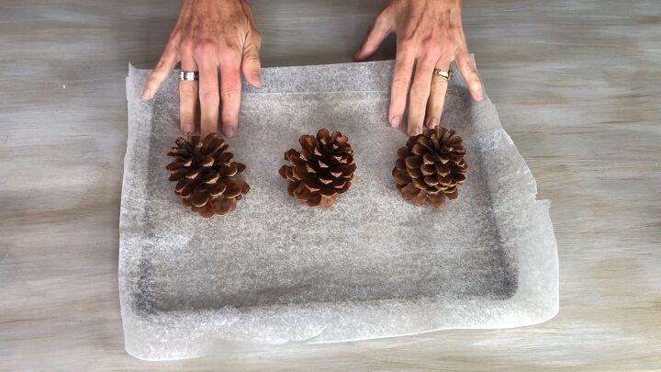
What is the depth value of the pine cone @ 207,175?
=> Approx. 28.9 in.
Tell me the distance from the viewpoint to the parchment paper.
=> Approx. 29.8 in.
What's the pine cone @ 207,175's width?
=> Approx. 2.7 in.
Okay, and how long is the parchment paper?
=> Approx. 16.9 in.
